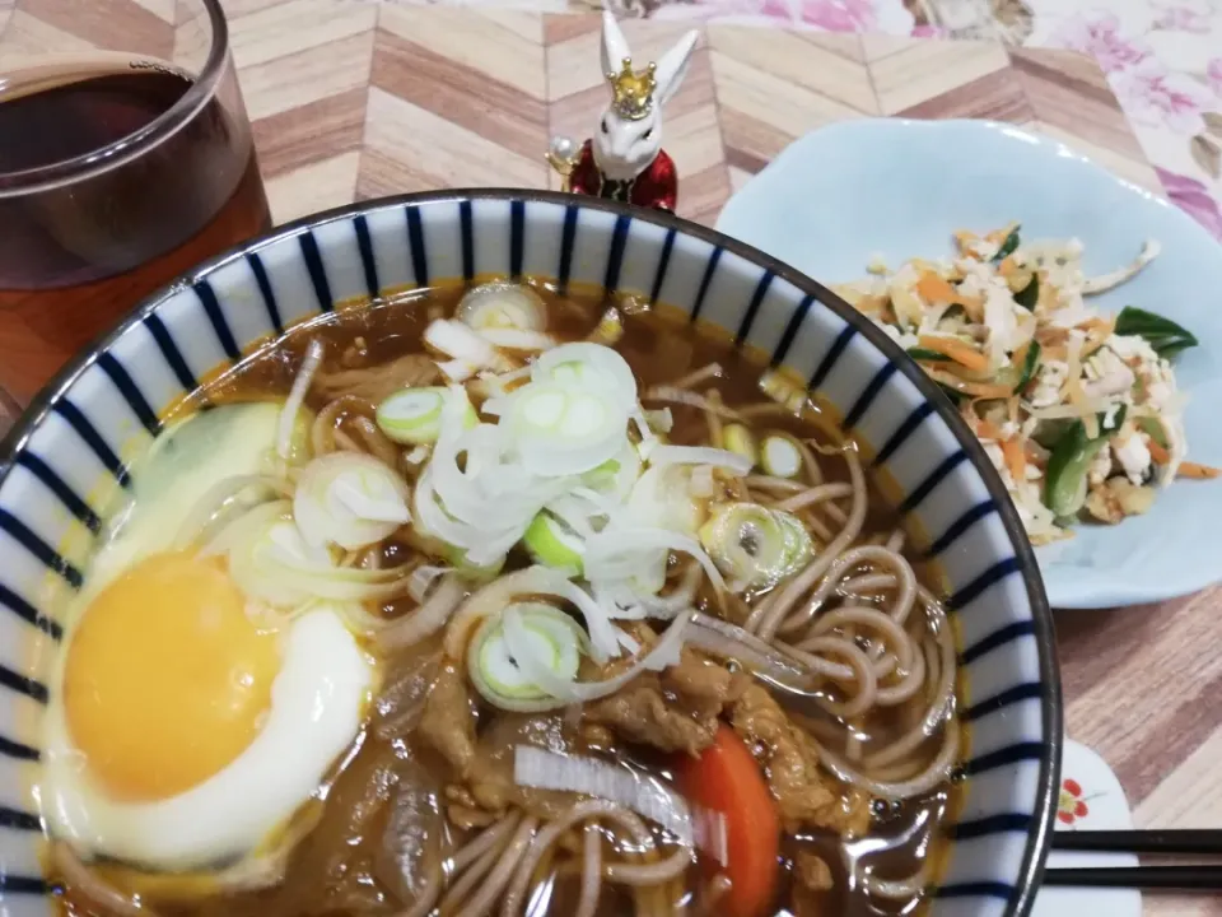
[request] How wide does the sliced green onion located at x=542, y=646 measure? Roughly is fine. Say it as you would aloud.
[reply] Seventeen millimetres
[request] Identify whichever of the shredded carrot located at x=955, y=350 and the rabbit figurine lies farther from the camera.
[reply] The shredded carrot
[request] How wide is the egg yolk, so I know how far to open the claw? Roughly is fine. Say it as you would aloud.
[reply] Thirty-four millimetres
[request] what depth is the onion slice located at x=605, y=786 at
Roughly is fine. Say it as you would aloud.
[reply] Two hundred twenty-seven millimetres
